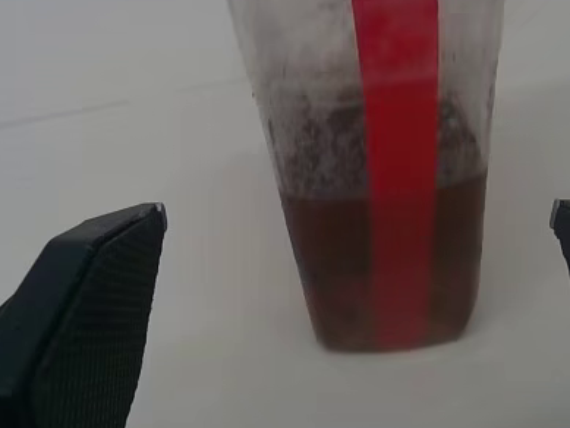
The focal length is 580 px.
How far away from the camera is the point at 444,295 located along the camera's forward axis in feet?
0.463

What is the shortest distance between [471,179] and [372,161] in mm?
26

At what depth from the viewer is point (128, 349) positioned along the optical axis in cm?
8.5

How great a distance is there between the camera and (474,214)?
13.3 centimetres

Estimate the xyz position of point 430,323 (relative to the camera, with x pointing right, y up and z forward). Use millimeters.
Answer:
(36, -27, 145)

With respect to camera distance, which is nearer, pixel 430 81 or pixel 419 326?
pixel 430 81

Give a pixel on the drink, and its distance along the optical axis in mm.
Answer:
[387, 261], 132 mm

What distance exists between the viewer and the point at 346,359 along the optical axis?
0.151 meters

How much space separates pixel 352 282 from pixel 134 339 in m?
0.063

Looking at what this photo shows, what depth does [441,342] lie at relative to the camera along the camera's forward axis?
15.2cm

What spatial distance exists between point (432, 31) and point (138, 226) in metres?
0.059

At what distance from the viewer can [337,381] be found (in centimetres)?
14.6

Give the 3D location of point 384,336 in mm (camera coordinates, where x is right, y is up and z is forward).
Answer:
(25, -31, 148)

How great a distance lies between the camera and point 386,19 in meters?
0.097

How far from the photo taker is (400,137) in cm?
11.1

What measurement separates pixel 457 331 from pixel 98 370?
4.07 inches
